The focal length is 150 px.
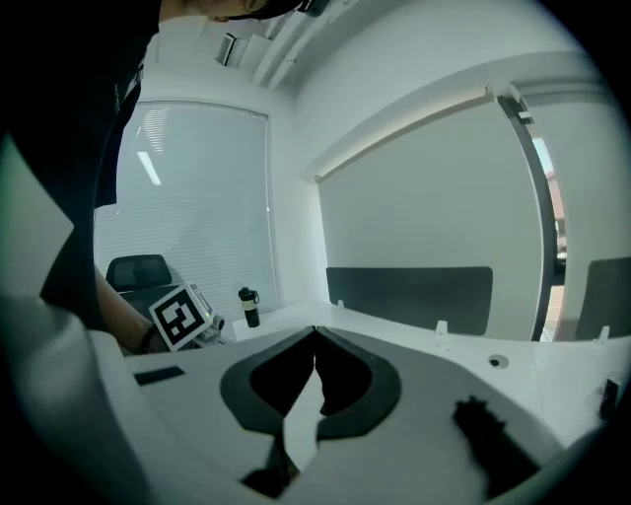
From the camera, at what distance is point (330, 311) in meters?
0.84

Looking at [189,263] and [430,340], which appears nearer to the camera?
[430,340]

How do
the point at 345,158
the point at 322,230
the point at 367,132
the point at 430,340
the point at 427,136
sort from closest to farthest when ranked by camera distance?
1. the point at 430,340
2. the point at 427,136
3. the point at 367,132
4. the point at 345,158
5. the point at 322,230

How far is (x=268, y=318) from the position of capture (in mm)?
824

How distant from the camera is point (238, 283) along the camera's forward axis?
82.4 cm

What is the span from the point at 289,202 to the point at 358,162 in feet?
1.73

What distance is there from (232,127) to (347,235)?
1129 mm

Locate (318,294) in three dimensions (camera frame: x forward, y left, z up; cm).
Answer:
(110.4, -1.9, -32.4)

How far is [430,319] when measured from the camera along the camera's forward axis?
1.482ft

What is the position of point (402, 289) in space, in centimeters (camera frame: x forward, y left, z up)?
(54.4, -34.9, -15.3)

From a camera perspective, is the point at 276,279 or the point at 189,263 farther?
the point at 276,279

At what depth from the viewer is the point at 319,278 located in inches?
43.75

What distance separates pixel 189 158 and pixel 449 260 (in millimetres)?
1468

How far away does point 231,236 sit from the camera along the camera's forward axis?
0.82 m

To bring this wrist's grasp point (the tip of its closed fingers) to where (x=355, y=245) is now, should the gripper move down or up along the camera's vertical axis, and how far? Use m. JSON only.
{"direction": "up", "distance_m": 0.094}

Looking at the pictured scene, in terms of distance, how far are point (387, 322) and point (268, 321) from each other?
62.6 cm

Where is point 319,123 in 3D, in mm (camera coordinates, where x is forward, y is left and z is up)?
(847, -24, 889)

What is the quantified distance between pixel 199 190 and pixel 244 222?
0.33m

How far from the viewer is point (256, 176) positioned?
3.001ft

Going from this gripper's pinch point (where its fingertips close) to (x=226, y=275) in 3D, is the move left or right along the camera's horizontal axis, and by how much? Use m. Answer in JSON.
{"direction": "left", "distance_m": 0.519}

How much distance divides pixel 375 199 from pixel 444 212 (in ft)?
1.15

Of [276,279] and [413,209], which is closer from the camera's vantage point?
[413,209]

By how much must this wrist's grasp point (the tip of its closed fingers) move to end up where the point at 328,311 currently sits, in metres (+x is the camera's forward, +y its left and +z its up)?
(0.741, -0.080, -0.300)

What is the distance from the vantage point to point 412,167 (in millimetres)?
568

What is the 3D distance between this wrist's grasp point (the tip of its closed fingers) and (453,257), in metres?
0.68

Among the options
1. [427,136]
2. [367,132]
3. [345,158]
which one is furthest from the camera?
[345,158]

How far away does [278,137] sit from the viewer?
3.189 ft
